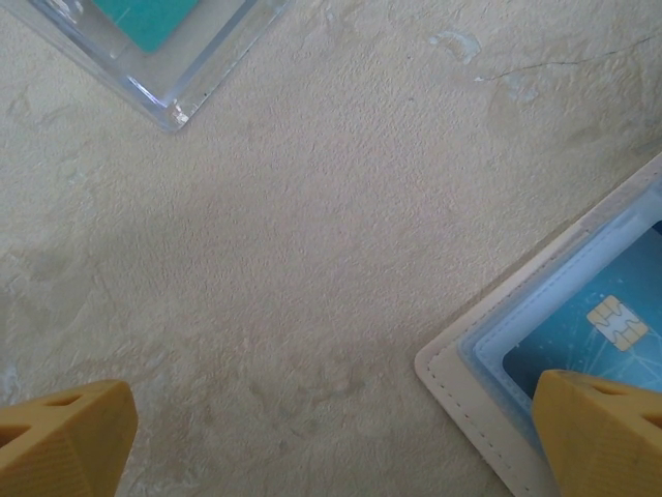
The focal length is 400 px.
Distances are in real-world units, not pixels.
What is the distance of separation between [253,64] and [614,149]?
109 millimetres

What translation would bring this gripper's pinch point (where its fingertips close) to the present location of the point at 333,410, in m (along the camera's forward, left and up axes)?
(0.014, -0.001, -0.010)

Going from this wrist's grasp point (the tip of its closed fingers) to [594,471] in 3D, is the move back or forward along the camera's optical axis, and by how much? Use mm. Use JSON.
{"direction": "back", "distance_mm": 19}

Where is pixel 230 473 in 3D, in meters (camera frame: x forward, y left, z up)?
(0.108, 0.026, -0.061)

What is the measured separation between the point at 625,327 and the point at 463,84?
79 millimetres

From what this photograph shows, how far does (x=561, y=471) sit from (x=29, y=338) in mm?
146

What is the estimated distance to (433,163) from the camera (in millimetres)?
116

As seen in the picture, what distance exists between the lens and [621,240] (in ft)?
0.345

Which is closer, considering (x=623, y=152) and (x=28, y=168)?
(x=623, y=152)

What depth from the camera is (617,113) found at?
11.3 cm

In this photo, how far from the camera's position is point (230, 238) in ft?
0.391

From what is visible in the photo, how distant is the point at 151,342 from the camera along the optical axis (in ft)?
0.382

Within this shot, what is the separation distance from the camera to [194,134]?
0.126 meters

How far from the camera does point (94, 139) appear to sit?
0.427ft

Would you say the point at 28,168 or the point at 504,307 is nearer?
the point at 504,307

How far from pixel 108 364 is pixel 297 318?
0.058 m

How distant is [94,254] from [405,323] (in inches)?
3.77

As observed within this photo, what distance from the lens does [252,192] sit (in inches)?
4.76

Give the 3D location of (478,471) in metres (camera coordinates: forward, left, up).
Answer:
(0.101, -0.038, -0.057)

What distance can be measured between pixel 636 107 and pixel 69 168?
0.172 meters

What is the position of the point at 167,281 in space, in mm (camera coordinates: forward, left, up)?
(119, 47, -10)

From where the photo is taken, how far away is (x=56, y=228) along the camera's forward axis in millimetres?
126

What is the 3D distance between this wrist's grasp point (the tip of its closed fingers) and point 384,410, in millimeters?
21

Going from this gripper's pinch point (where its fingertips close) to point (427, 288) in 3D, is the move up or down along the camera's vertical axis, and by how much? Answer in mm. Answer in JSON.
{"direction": "up", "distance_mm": 23}
